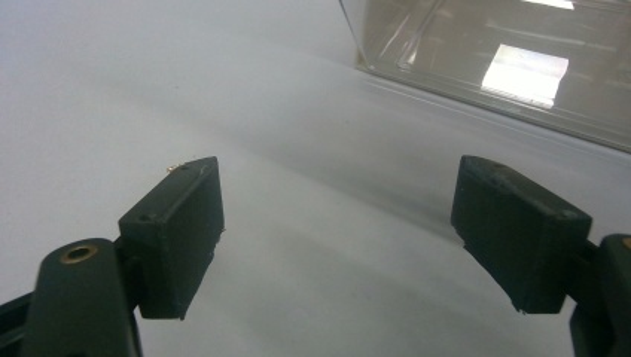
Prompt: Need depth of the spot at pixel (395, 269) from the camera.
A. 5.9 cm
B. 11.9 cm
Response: B. 11.9 cm

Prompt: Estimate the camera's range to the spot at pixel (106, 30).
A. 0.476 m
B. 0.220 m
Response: B. 0.220 m

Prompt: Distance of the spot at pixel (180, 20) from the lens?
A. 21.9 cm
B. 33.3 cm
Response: A. 21.9 cm

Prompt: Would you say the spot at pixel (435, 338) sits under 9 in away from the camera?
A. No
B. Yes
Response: B. Yes

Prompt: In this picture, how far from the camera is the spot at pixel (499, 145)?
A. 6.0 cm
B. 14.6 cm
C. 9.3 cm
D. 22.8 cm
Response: B. 14.6 cm

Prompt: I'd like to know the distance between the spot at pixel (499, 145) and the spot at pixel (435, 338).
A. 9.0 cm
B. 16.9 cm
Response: A. 9.0 cm

